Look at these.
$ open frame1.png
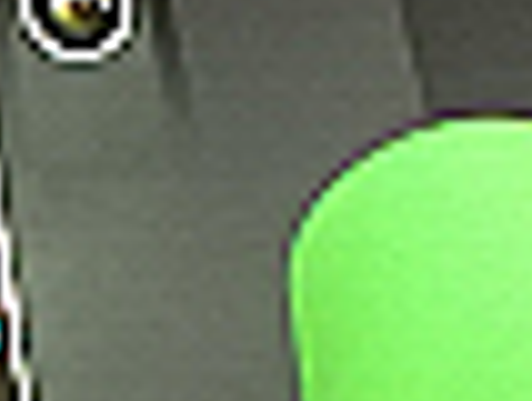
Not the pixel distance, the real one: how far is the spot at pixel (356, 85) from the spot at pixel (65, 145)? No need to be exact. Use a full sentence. The 3D distance between the spot at pixel (356, 85) and the spot at pixel (65, 145) comes to 15 centimeters.
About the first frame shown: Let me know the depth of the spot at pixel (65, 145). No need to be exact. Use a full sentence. Measured from the camera, the spot at pixel (65, 145) is 43 centimeters away.
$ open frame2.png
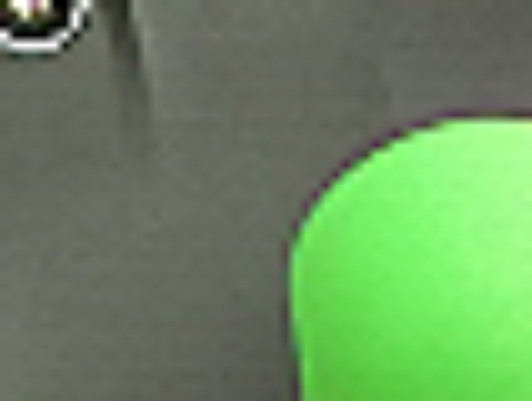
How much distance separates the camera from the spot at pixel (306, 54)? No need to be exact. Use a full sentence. From where the picture was taken, the spot at pixel (306, 54) is about 46 centimeters away.
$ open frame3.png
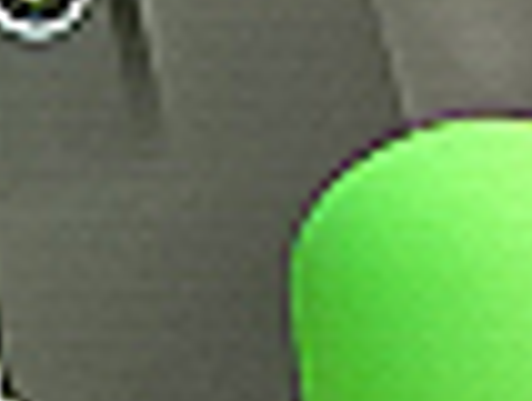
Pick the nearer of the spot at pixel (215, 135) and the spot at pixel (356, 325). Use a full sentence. Checking the spot at pixel (215, 135) against the spot at pixel (356, 325), the one with less depth is the spot at pixel (356, 325).
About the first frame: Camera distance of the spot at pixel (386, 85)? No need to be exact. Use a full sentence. From the lens, the spot at pixel (386, 85) is about 48 centimeters away.
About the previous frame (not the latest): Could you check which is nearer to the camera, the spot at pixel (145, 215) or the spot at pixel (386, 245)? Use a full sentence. When the spot at pixel (145, 215) and the spot at pixel (386, 245) are compared by distance to the camera, the closer is the spot at pixel (386, 245).
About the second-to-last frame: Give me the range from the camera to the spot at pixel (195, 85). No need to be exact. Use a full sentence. The z-distance from the camera to the spot at pixel (195, 85) is 44 centimeters.
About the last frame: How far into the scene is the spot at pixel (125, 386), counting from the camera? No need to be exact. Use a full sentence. The distance from the camera to the spot at pixel (125, 386) comes out to 39 centimeters.
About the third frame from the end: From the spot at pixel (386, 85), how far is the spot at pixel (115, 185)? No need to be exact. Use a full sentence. The real-world distance between the spot at pixel (386, 85) and the spot at pixel (115, 185) is approximately 15 centimeters.
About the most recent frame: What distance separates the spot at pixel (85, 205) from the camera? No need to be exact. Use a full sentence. The distance from the camera to the spot at pixel (85, 205) comes out to 41 centimeters.
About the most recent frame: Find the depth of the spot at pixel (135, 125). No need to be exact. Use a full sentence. The camera depth at the spot at pixel (135, 125) is 43 centimeters.
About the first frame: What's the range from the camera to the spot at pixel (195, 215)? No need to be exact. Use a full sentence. The camera depth at the spot at pixel (195, 215) is 44 centimeters.
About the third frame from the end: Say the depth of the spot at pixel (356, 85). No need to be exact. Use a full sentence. The spot at pixel (356, 85) lies at roughly 47 centimeters from the camera.
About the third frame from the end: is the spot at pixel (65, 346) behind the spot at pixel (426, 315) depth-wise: Yes
